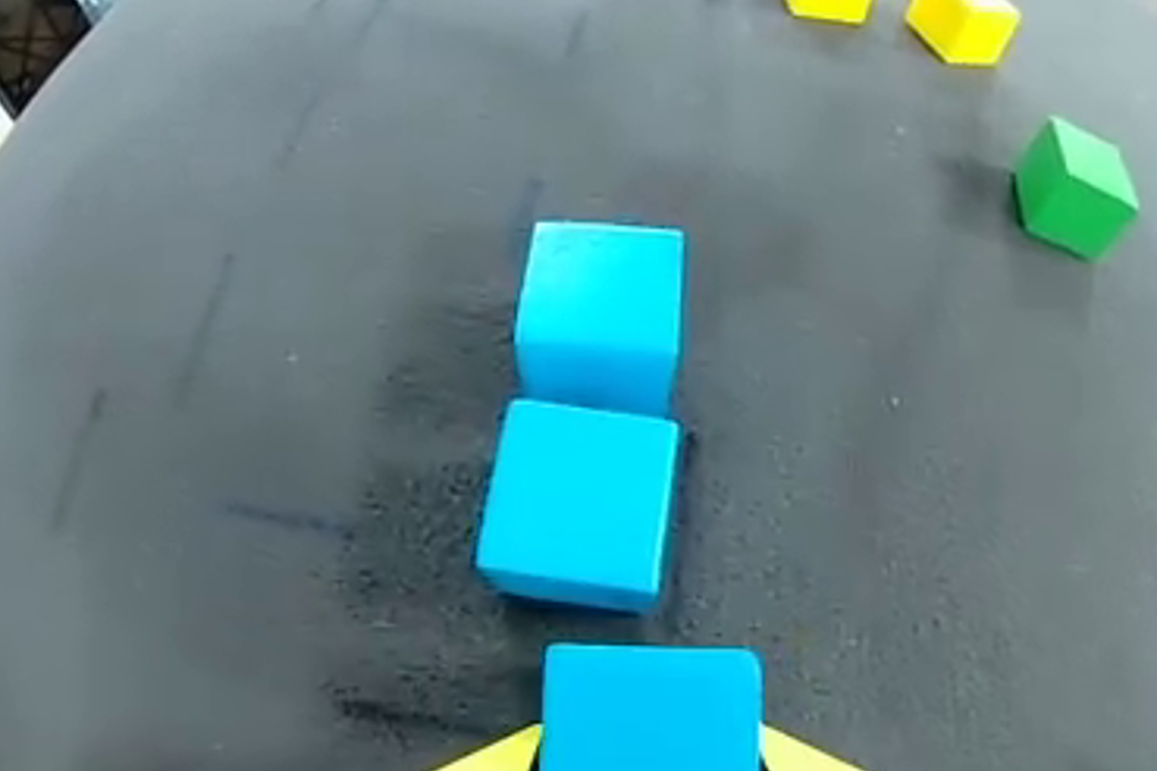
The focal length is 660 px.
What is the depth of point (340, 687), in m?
0.123
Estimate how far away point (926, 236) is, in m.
0.170
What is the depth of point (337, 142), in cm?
16.9
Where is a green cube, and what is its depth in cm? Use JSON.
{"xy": [1077, 195], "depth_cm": 15.3}
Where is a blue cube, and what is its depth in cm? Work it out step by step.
Position in the image: (603, 283)
Endpoints: (517, 308), (679, 324)
Apparent size = √((679 − 517)² + (324 − 308)²) = 163 px
Real size ≈ 3.0 cm
Distance from the camera = focal length × real size ÷ apparent size = 660 × 3.0 ÷ 163 = 12.1 cm
